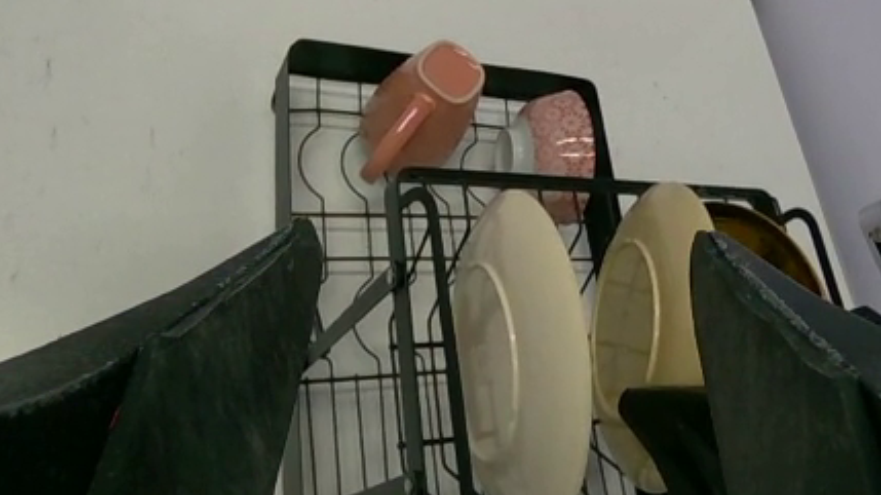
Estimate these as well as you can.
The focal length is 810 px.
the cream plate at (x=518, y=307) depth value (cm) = 32.3
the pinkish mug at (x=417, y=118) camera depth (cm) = 59.0
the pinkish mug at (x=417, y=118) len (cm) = 11.9
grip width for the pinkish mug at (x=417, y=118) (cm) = 7.6
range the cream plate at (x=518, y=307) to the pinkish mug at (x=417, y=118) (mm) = 291
